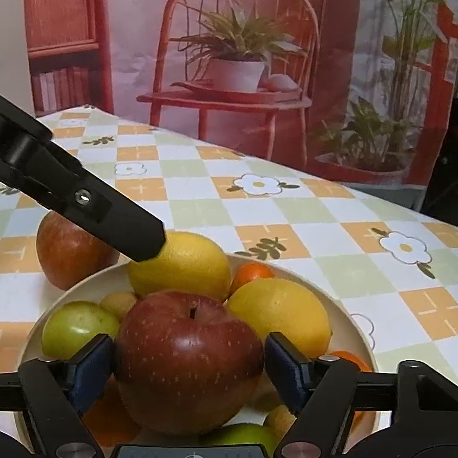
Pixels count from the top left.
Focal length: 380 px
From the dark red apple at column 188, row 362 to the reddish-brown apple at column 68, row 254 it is 155 millimeters.
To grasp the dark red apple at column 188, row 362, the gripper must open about 51 millimeters.
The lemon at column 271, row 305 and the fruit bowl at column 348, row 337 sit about 64 millimeters from each other.
